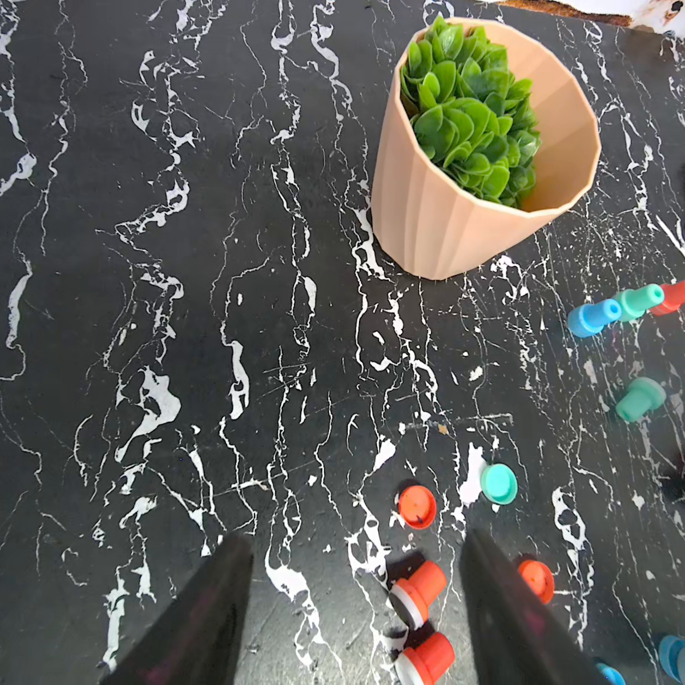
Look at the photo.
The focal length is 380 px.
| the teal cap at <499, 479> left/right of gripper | Right. |
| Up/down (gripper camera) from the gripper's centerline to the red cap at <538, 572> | Down. |
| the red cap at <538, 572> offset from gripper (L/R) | Right by 12.8 cm. |
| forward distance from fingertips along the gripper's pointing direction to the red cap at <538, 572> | 11.2 cm. |
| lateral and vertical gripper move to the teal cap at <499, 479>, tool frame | Right by 10.4 cm / down by 13.2 cm. |
